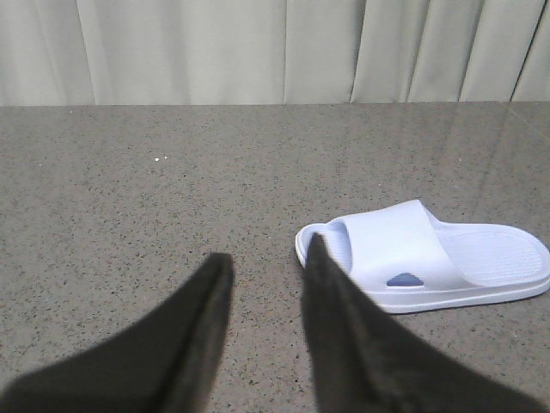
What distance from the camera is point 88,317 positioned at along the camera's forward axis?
0.362 metres

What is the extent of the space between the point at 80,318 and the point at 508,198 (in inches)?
18.83

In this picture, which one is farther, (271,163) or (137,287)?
(271,163)

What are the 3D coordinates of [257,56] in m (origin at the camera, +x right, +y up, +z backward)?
(-0.030, 0.213, -0.688)

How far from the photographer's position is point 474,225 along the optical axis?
42.3cm

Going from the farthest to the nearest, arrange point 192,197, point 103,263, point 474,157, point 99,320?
point 474,157
point 192,197
point 103,263
point 99,320

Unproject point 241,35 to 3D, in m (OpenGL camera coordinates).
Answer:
(-0.053, 0.239, -0.668)

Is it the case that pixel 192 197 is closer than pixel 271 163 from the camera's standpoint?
Yes

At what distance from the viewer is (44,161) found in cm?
57.1

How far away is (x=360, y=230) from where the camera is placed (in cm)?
39.0

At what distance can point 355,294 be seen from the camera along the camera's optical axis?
9.5 centimetres

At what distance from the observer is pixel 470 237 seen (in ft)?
1.345

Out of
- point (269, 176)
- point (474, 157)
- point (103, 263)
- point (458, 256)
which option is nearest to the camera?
point (458, 256)

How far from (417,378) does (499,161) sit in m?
0.592

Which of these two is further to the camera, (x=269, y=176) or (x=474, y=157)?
(x=474, y=157)

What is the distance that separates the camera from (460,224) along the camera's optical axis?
424 millimetres

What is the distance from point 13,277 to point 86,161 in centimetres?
21.1

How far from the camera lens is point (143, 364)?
0.215ft

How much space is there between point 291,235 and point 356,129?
0.275m

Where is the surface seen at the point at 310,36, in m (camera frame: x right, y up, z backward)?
(0.055, 0.238, -0.667)

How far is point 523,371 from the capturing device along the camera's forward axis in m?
0.323

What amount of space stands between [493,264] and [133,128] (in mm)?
521
